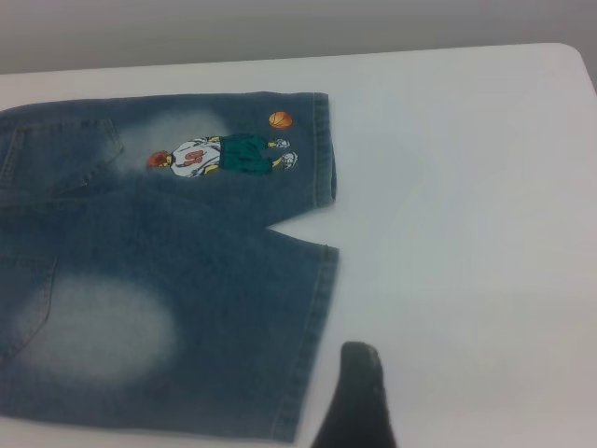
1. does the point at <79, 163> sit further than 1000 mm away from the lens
No
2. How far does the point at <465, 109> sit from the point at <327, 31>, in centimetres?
~24.7 cm
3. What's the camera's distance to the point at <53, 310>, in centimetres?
Roughly 52.5 cm from the viewpoint.
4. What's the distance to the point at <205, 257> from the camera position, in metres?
0.552 m or so.
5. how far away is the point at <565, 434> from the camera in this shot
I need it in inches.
16.8 in, roughly.
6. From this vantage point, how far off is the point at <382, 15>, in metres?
0.775 m from the camera.
